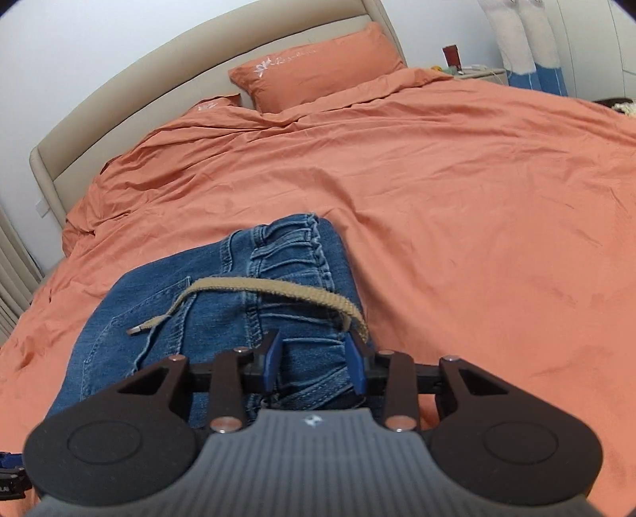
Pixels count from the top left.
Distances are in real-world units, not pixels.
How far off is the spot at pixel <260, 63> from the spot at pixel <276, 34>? Around 0.261 metres.
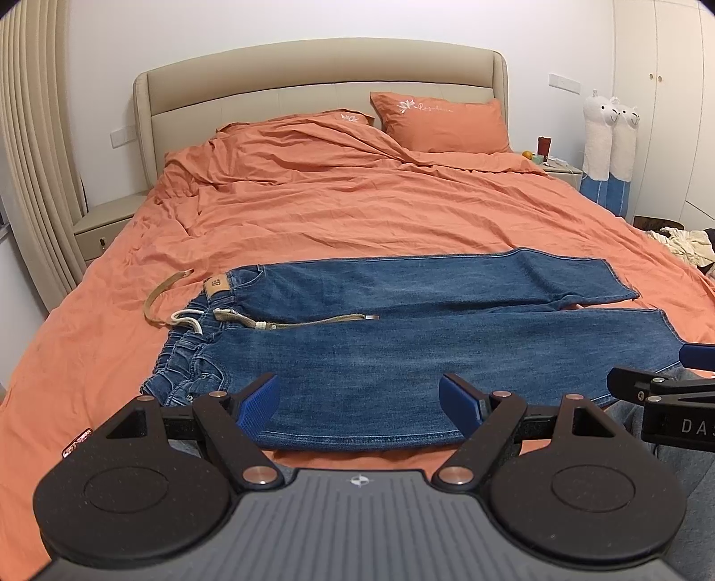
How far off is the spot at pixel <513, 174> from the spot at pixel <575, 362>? Around 1.047 metres.
